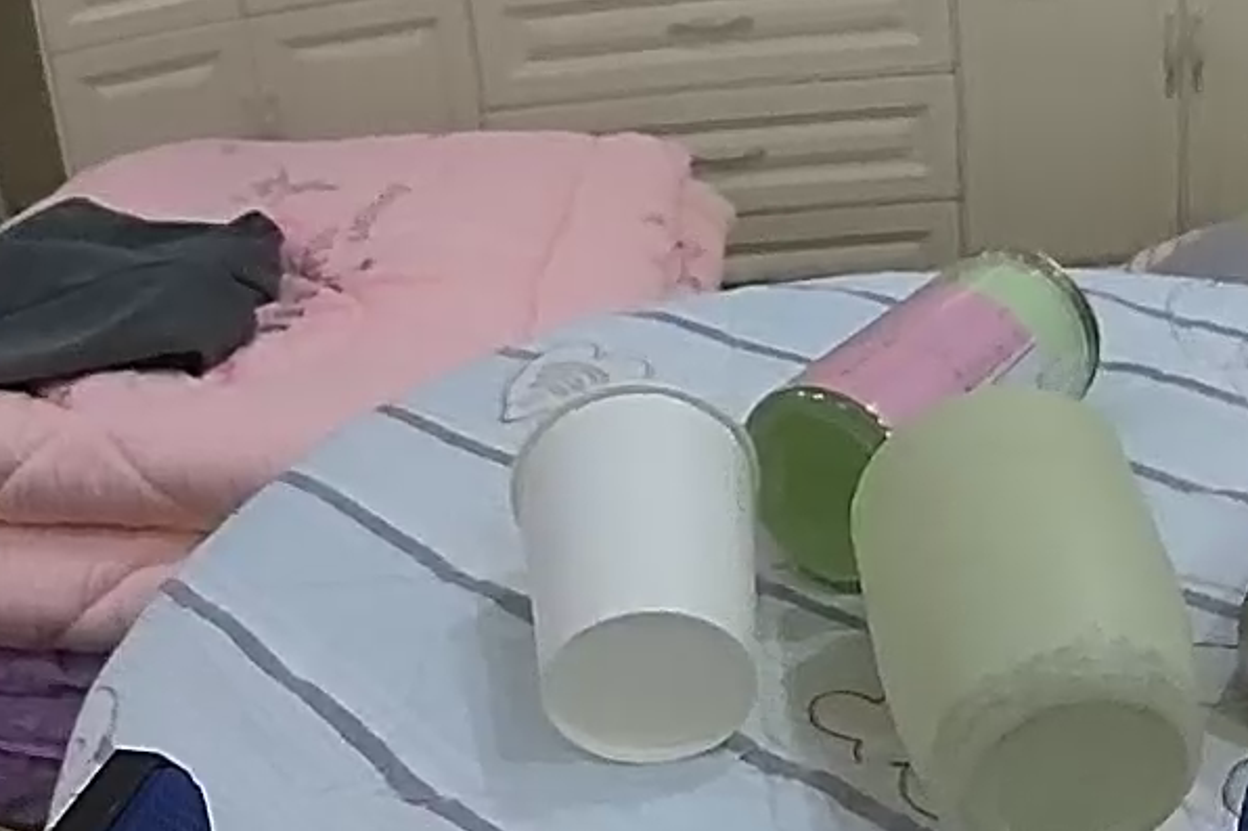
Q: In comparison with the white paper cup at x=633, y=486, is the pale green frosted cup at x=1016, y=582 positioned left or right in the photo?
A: Right
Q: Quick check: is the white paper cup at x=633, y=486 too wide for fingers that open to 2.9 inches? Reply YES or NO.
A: NO
